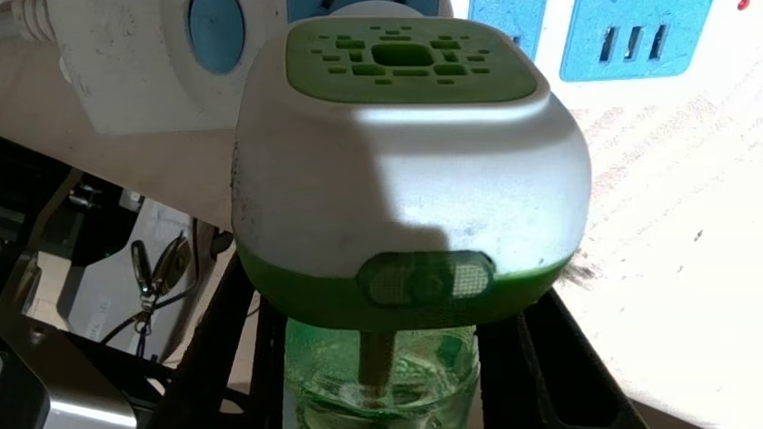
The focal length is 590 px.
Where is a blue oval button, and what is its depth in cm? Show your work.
Location: (215, 11)
Edges: (189, 27), (243, 27)
Apparent size = 243 - 189 = 54 px
Physical size ≈ 1.5 cm
Depth = focal length × physical size / apparent size = 590 × 1.5 / 54 = 16.4 cm
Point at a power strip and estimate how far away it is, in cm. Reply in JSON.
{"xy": [636, 9], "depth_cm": 17.1}
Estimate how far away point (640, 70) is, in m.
0.18
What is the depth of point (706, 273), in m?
0.24
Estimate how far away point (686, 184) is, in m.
0.21
